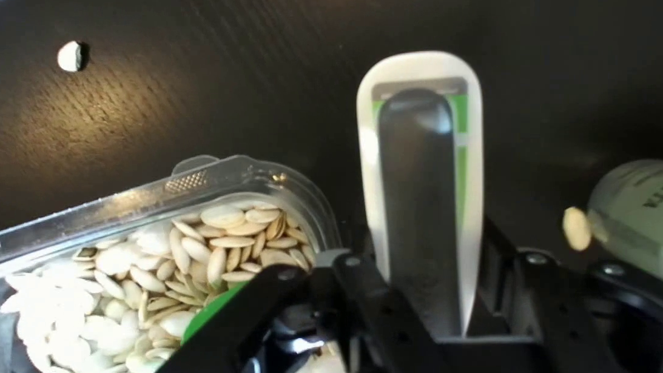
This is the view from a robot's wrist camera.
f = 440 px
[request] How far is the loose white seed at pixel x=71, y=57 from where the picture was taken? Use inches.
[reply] 8.6
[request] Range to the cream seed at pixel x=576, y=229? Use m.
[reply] 0.216
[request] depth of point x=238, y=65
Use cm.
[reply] 21.3
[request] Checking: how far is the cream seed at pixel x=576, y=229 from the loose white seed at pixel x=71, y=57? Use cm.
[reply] 26.0
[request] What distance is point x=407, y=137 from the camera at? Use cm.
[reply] 13.8
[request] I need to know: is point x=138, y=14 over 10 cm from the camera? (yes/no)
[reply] Yes.
